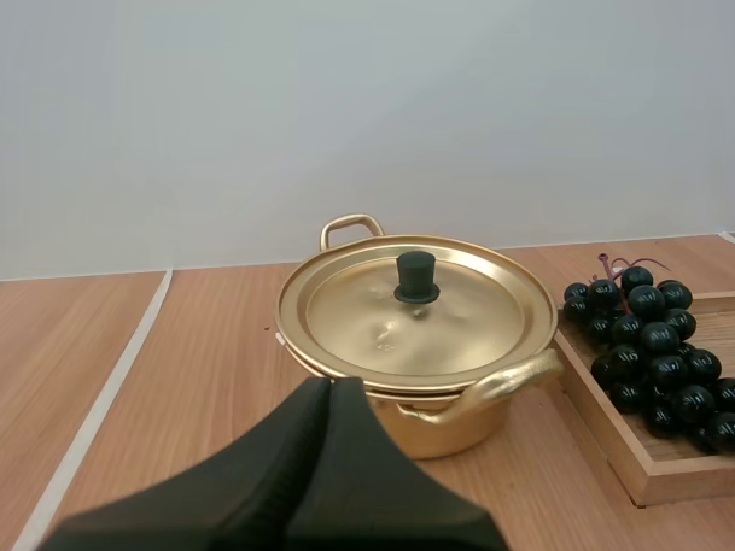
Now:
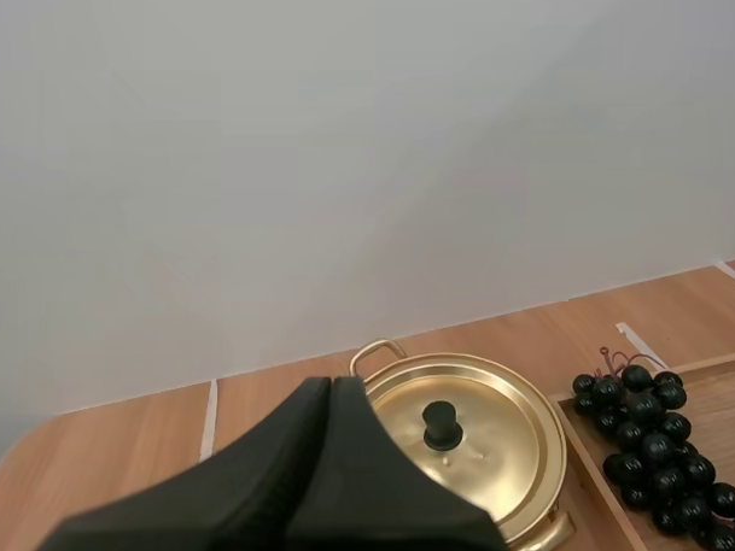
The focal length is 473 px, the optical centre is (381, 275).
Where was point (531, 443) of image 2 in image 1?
[517, 313]
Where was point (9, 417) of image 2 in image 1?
out of view
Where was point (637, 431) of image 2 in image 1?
[636, 324]
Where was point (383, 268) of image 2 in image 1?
[372, 166]
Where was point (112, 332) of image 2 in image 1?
[63, 188]
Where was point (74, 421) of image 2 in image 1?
[1, 290]
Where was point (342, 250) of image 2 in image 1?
[331, 135]
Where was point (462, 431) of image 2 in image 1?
[440, 291]
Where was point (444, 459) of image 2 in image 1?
[416, 311]
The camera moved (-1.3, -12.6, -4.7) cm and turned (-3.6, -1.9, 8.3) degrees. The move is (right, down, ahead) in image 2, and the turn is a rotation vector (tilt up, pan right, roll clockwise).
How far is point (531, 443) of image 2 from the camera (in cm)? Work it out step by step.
Same point in image 1: (517, 313)
Lens distortion: small
Without the rotation = (517, 313) rotated by (3.6, 1.9, -8.3) degrees = (536, 262)
Shift in y = 262 - 443 = -181 px
Pixels from centre = 262 - 275 = -13 px
Depth = (focal length * move down - pixels from centre * move ahead) / shift = (473 * (-12.6) - (-13) * (-4.7)) / (-181) = (-5959.8 - 61.1) / (-181) = -6020.9 / (-181) = 33.3 cm
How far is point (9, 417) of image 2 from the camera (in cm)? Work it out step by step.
Same point in image 1: out of view, so can't triangulate
Depth by eye ~ 52.5 cm
